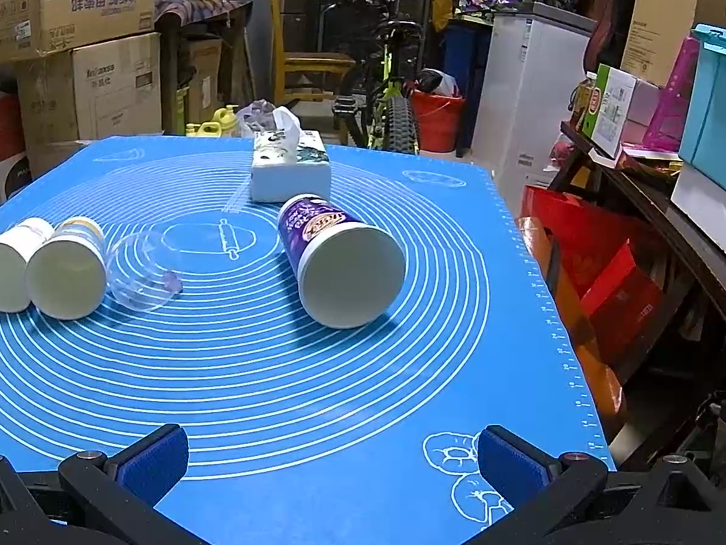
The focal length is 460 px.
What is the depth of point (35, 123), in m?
0.949
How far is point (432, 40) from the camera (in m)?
2.164
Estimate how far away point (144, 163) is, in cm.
59.7
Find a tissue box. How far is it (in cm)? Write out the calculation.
Position in the image: (278, 177)
Endpoints: (251, 166), (329, 166)
Apparent size = 329 - 251 = 78 px
Actual size: about 8.6 cm
Depth = focal length * actual size / apparent size = 460 * 8.6 / 78 = 50.7 cm
